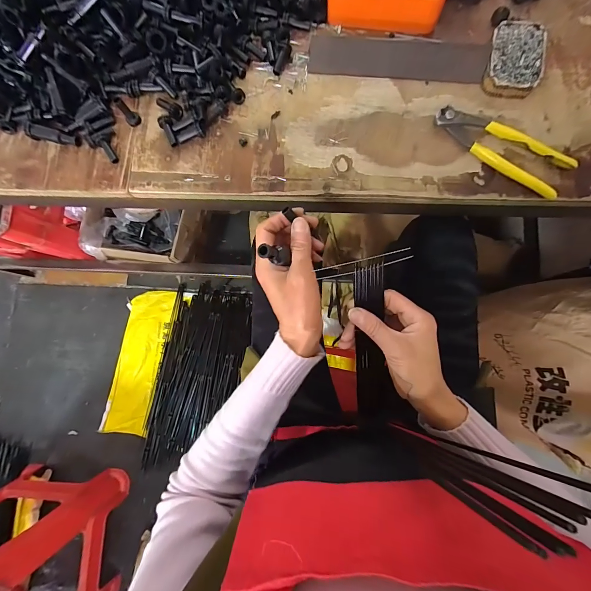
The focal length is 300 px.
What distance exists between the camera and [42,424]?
1064 mm

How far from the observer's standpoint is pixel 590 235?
0.704 metres

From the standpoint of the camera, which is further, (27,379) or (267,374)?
(27,379)

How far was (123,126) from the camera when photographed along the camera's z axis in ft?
1.339

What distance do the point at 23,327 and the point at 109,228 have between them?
58.8cm

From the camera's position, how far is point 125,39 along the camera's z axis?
1.289 feet

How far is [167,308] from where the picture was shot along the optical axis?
1110mm

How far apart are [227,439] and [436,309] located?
1.074 ft

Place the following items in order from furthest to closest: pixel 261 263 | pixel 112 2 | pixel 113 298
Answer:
1. pixel 113 298
2. pixel 112 2
3. pixel 261 263

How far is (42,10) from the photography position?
1.233ft

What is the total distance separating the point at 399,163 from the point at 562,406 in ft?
2.005

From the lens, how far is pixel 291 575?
0.558ft

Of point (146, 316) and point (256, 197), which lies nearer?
point (256, 197)

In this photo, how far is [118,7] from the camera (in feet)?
1.246

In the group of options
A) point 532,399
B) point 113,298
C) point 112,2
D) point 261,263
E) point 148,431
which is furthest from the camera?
point 113,298

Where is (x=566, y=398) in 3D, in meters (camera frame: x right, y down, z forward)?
(0.549, 0.209, 0.616)

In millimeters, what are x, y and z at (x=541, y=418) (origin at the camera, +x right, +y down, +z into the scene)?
(494, 246, 609)

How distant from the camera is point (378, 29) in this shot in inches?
16.02

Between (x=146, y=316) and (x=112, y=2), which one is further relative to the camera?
(x=146, y=316)

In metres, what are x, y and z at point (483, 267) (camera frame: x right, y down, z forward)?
(0.612, -0.091, 0.988)

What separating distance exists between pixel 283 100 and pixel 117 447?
1.175 meters

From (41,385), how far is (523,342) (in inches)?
57.73

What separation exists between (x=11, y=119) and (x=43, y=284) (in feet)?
3.135
